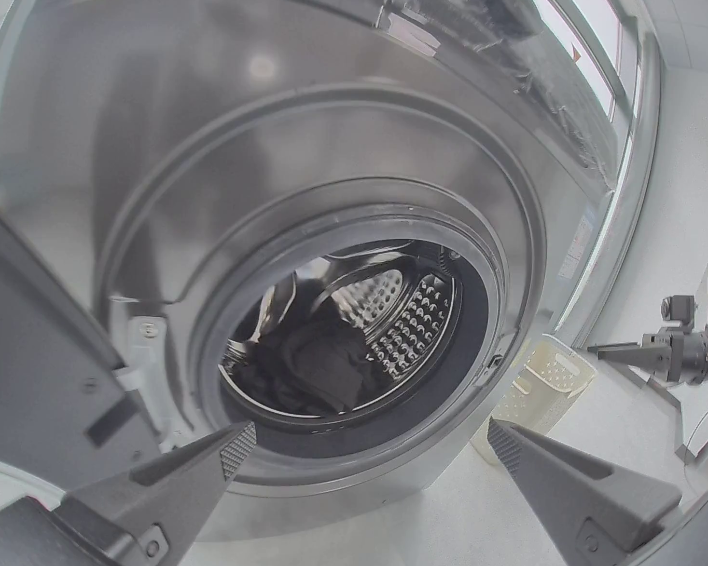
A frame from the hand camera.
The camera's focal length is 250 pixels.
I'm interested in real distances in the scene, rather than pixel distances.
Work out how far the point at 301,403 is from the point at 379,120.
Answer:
~357 millimetres.
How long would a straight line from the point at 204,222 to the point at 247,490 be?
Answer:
~323 millimetres.
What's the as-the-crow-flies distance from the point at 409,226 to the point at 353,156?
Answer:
~58 millimetres.
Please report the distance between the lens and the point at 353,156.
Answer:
~135 millimetres.
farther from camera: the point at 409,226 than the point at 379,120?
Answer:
Yep.
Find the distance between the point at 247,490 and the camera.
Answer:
~244 millimetres.
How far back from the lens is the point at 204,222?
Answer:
~122 millimetres.
